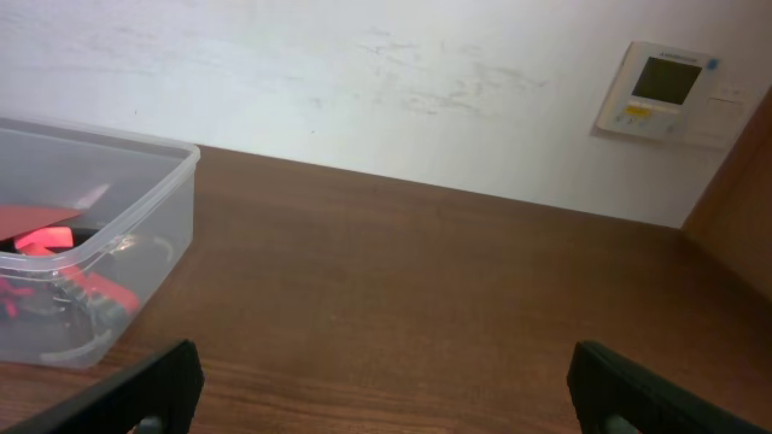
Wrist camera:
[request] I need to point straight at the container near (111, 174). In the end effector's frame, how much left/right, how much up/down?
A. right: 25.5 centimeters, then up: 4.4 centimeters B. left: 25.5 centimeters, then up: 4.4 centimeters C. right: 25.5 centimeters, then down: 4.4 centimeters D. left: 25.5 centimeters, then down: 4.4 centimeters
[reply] D. left: 25.5 centimeters, then down: 4.4 centimeters
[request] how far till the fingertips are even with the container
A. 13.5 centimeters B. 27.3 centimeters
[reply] B. 27.3 centimeters
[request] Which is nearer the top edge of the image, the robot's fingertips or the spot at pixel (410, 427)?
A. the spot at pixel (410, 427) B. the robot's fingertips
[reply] B. the robot's fingertips
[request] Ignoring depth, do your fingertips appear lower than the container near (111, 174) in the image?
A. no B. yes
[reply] B. yes
